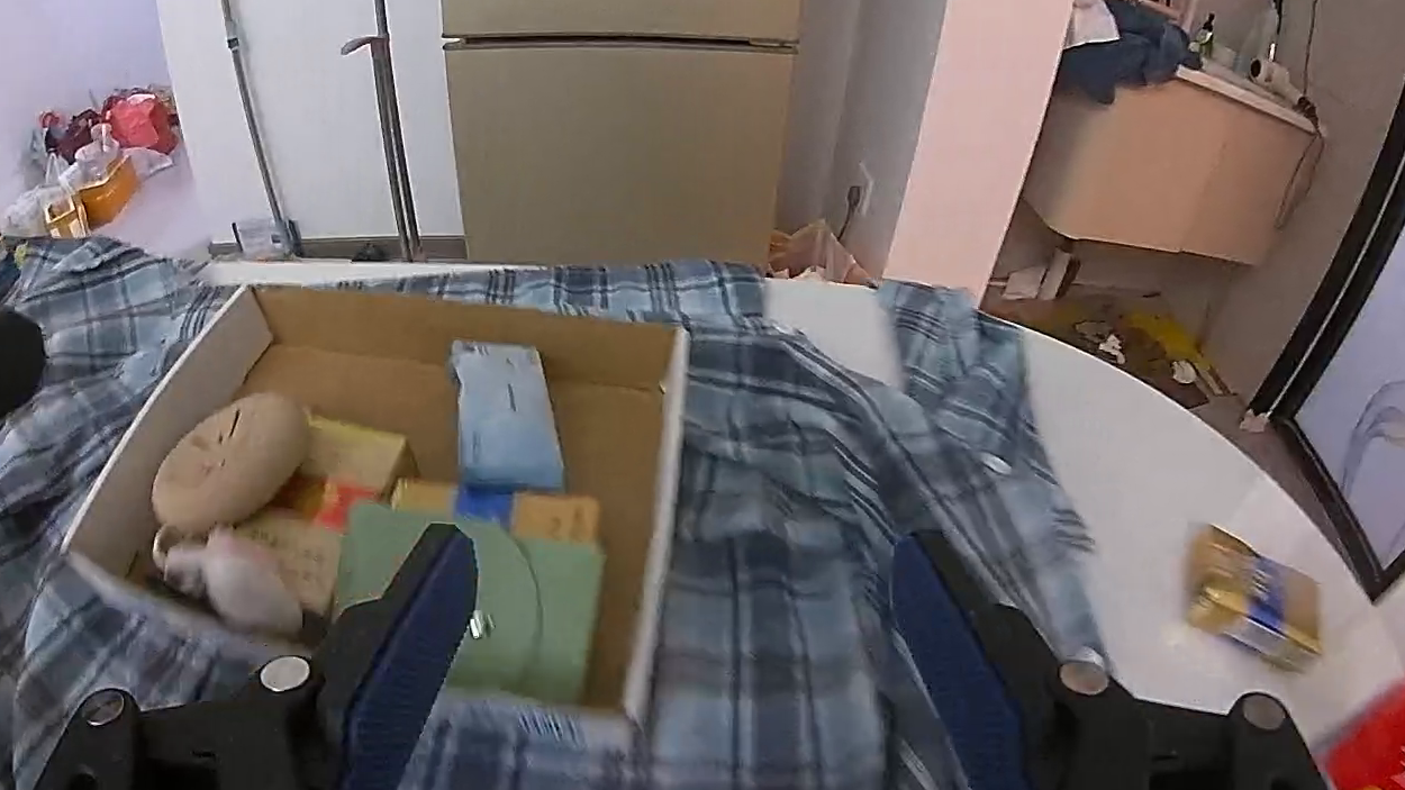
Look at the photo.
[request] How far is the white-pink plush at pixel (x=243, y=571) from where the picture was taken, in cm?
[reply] 19 cm
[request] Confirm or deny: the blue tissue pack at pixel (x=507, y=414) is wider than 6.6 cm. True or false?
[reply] false
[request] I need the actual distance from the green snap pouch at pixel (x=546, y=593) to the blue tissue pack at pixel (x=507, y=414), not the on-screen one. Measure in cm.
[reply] 8 cm
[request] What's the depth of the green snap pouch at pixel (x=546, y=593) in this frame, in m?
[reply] 0.23 m
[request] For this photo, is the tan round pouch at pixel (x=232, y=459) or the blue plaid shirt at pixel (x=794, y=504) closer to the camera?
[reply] the tan round pouch
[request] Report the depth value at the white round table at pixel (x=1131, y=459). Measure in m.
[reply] 0.33 m
